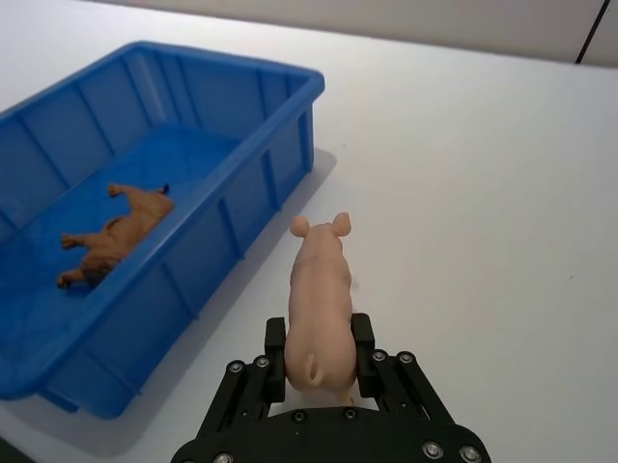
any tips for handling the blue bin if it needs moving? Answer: Grip it by the rim and keep it level so whatever is inside doesn't slide around.
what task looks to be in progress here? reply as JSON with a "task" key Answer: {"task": "picking up a toy pig, probably to put it in the blue bin with the other toy animal"}
Tell me how far into the scene the blue box at pixel (240, 72) sits, measured from the camera. [meters] Answer: 0.278 meters
Looking at this photo, what's the depth of the pale pink pig doll at pixel (320, 299) (meters)? Answer: 0.163 meters
What's the camera's distance to the surface at (483, 86) (meters)? Answer: 0.368 meters
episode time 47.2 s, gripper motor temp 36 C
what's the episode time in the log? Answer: The episode time is 47.2 s.
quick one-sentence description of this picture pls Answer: A black gripper is around a pink toy pig on a white table, next to a blue plastic bin with a brown toy animal lying in it.
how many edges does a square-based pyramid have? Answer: 8 edges
Which of the surface at (332, 308) and the white table at pixel (502, 193) is at the greater distance from the camera? Answer: The white table at pixel (502, 193)
